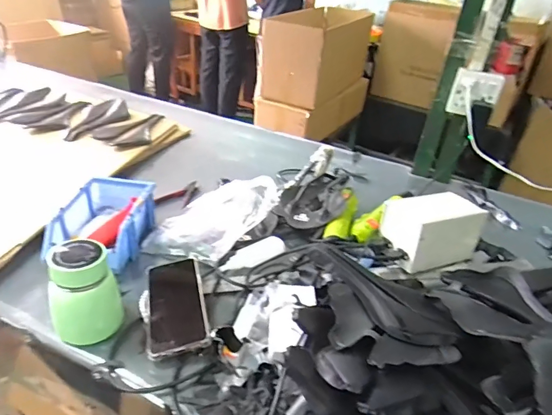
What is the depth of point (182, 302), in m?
0.559
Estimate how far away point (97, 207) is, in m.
0.643
